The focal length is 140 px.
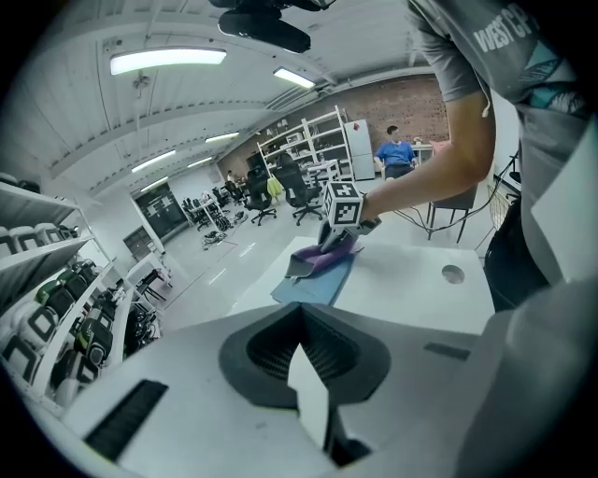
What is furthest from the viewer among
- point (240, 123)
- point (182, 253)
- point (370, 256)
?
point (240, 123)

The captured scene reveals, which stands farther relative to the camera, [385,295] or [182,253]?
[182,253]

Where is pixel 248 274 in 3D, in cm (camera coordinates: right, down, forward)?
(-65.0, 51.7, 176.3)

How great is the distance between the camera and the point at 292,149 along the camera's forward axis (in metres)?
4.127

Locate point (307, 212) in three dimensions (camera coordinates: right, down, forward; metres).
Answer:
(0.190, -0.438, 2.634)

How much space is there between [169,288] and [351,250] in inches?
121.40

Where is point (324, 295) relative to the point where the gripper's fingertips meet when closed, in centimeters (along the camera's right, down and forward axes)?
(5.2, 8.1, 19.0)

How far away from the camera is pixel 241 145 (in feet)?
16.501

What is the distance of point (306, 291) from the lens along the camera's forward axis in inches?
12.67

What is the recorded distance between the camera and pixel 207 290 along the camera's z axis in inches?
66.34

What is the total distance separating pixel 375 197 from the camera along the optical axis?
0.282 metres

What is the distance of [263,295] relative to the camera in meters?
0.366

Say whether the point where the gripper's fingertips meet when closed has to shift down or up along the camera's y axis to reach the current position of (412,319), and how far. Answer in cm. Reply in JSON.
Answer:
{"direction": "down", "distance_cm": 10.7}

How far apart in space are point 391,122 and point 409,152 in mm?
1868

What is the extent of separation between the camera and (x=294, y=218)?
9.113 ft

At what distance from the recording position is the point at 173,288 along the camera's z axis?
6.380ft

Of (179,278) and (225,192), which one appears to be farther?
(225,192)

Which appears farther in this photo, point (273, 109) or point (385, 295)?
point (273, 109)

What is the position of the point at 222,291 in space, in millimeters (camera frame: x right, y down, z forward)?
(-949, 714, 1607)

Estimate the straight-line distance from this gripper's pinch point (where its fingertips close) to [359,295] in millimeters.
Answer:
232

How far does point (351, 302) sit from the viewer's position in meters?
0.278

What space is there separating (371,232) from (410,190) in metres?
1.579

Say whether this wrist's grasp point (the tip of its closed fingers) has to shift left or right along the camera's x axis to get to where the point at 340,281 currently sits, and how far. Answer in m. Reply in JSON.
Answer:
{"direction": "right", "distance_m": 0.094}

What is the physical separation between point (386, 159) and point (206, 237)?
4.129 metres

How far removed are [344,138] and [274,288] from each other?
3.980m

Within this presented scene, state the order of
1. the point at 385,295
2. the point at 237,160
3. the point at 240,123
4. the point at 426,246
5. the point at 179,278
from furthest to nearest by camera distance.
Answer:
the point at 237,160 → the point at 240,123 → the point at 179,278 → the point at 426,246 → the point at 385,295

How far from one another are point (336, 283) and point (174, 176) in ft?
24.258
